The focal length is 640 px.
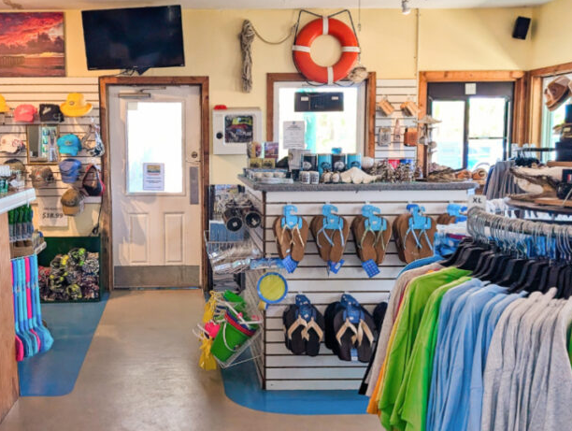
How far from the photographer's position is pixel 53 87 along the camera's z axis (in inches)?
249

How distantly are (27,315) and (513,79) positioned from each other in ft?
17.6

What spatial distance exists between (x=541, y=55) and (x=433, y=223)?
12.1ft

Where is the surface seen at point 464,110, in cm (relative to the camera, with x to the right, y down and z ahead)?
(188, -111, 710)

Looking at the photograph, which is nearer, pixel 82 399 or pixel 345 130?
pixel 82 399

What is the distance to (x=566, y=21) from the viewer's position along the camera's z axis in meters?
6.39

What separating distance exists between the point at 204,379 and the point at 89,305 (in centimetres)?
233

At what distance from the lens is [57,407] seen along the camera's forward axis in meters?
3.67

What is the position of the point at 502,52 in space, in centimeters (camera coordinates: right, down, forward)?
(222, -168, 697)

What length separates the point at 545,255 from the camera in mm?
1964

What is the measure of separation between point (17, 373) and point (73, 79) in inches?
137

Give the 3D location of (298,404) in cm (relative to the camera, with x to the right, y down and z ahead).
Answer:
(7, 112, 384)

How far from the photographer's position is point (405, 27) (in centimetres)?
685

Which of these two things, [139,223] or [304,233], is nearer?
[304,233]

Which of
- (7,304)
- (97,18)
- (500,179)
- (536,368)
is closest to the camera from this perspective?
(536,368)

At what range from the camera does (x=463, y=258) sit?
2120 millimetres

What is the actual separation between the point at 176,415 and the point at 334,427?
884 millimetres

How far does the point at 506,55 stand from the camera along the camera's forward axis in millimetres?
6979

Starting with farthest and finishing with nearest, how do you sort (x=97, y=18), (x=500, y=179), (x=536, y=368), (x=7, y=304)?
(x=97, y=18)
(x=500, y=179)
(x=7, y=304)
(x=536, y=368)

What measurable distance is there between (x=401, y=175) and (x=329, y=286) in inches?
33.2

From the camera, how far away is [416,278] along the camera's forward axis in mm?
1991

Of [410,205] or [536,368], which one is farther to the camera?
[410,205]

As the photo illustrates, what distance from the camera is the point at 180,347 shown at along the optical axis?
4.83 meters
